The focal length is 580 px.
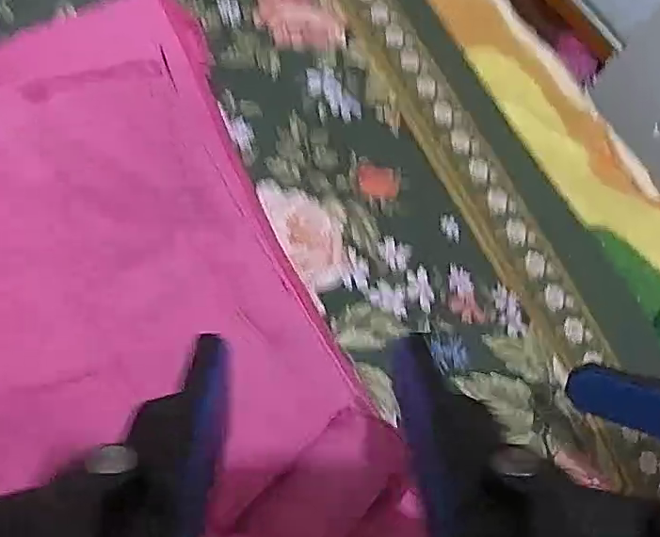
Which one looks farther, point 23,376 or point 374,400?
point 374,400

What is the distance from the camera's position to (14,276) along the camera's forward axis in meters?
0.162

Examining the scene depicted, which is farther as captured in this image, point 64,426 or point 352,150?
point 352,150

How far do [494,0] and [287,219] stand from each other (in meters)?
0.255

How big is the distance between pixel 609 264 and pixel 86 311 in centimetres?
24.0

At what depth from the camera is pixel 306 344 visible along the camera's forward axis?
7.58 inches

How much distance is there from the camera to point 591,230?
0.279 metres

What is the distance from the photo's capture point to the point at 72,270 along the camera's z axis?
0.565 feet

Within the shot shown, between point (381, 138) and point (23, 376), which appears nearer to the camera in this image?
point (23, 376)

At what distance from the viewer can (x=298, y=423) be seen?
174mm

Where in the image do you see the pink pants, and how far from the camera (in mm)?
(48, 240), 171 mm

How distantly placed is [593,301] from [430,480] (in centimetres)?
20.3

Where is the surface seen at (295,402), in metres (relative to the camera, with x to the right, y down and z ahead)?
(-0.011, 0.042, 0.178)

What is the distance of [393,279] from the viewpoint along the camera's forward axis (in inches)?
8.78

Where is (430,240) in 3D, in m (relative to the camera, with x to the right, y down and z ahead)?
(0.043, -0.011, 0.244)

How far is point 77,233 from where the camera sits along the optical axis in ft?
0.582

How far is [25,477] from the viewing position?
0.446 feet

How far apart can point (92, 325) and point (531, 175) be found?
223 millimetres
